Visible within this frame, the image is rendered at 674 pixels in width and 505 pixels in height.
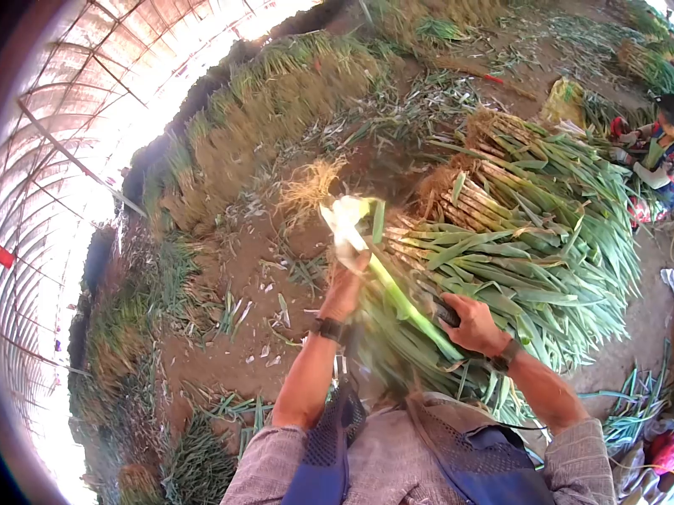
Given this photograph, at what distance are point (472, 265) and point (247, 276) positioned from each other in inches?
73.53

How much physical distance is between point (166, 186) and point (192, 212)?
0.502 m

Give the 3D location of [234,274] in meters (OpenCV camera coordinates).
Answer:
(-0.924, 0.191, 2.191)

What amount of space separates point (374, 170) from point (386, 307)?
1311mm

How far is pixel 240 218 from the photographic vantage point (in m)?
2.455

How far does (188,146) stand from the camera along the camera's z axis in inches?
87.08

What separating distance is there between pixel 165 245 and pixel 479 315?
3050mm

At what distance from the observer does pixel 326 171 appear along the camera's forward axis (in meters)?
0.422

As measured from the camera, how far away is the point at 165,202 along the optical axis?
2358 mm

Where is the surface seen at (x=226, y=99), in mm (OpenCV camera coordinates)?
(-1205, -1563, 2169)

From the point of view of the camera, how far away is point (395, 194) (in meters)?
1.719

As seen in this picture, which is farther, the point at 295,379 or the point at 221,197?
the point at 221,197

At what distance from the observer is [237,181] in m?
2.551

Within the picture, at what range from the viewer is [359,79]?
89.77 inches

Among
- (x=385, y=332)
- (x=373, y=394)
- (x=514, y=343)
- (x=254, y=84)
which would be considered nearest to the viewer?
(x=514, y=343)

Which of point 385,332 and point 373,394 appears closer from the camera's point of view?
point 385,332

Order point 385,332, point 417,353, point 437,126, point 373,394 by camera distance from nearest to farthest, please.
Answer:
point 417,353
point 385,332
point 373,394
point 437,126

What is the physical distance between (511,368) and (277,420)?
0.407m

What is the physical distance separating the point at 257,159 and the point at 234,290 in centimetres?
133.0

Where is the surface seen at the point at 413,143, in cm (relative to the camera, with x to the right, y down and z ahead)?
(57.6, -86.1, 183.3)

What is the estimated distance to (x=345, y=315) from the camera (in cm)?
47.3

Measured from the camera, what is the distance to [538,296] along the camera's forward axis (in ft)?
1.587

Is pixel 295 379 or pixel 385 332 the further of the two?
pixel 385 332
